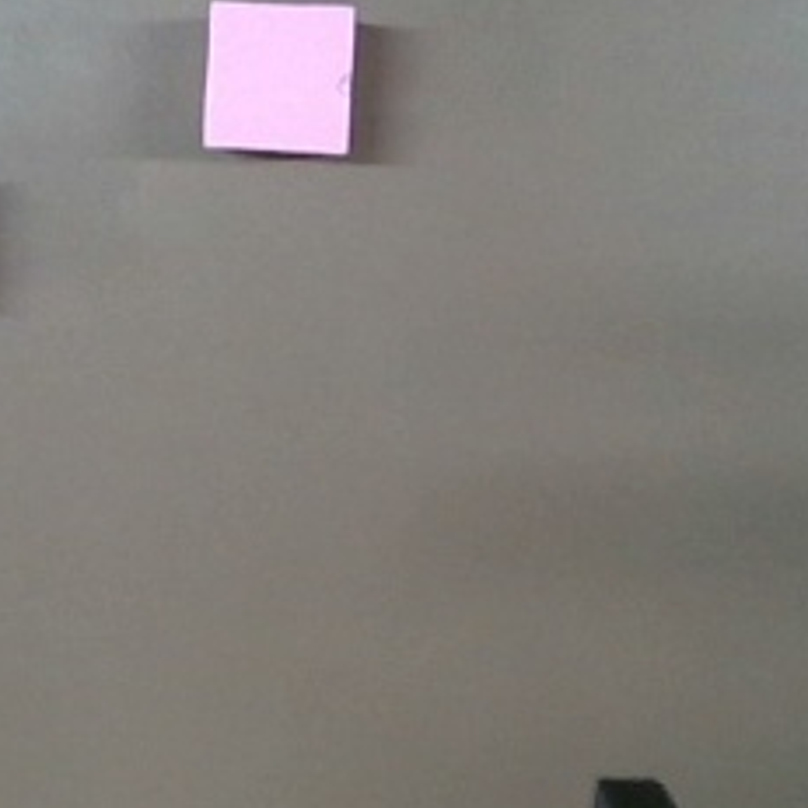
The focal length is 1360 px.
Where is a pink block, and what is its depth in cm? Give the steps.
Position in the image: (281, 61)
Edge pixels: (275, 153), (283, 6)
Size in pixels = √((283 − 275)² + (153 − 6)²) = 147 px
Actual size ≈ 5.9 cm
Distance = focal length × actual size ÷ size in pixels = 1360 × 5.9 ÷ 147 = 54.6 cm
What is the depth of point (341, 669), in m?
0.658
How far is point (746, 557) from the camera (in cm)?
64.3
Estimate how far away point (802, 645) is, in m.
0.649
